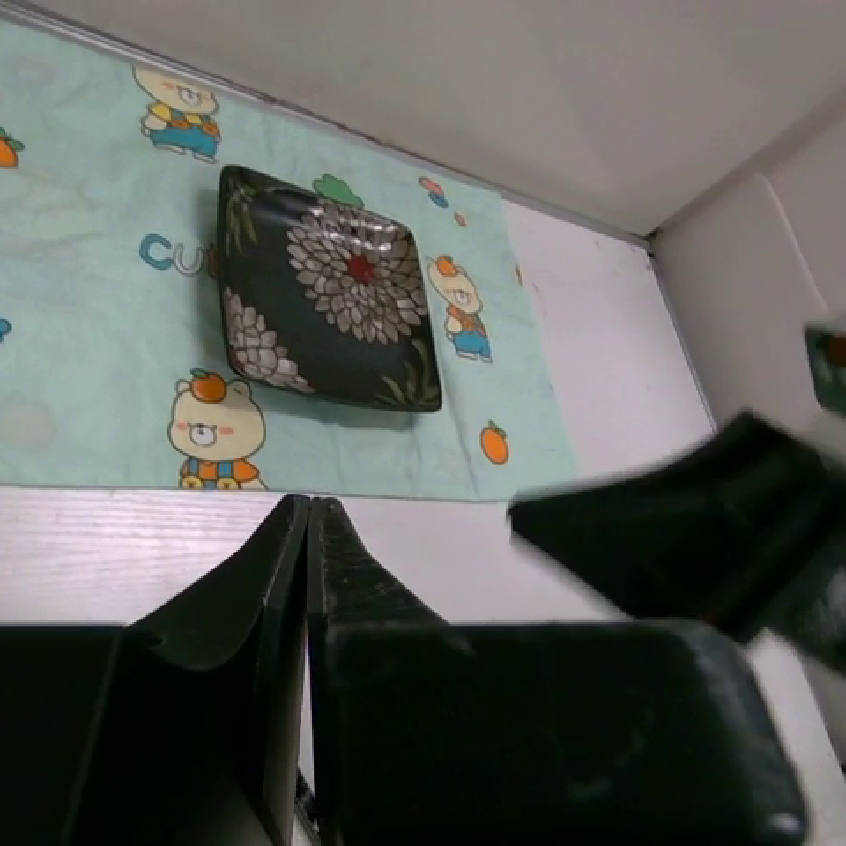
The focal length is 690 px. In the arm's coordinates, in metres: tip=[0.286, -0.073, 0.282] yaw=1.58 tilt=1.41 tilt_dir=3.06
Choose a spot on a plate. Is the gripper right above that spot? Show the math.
Plate: pixel (330, 291)
Spot straight below the gripper: (56, 681)
Gap right in the image ≈ 0.155 m
Gap up in the image ≈ 0.313 m
Image right, in the arm's axes = (cos(yaw), sin(yaw)) = (cos(1.58), sin(1.58)) = (-0.009, 1.000)
Image up, in the arm's axes = (-sin(yaw), cos(yaw)) = (-1.000, -0.009)
Move = gap right · image right + gap up · image up = 0.155 · (-0.009, 1.000) + 0.313 · (-1.000, -0.009) = (-0.314, 0.152) m
New position = tip + move = (0.286, -0.073) + (-0.314, 0.152) = (-0.028, 0.079) m
Length of the move = √((-0.314)² + 0.152²) = 0.349 m
Lined up (within 0.02 m)? 0.349 ≥ 0.02, so no
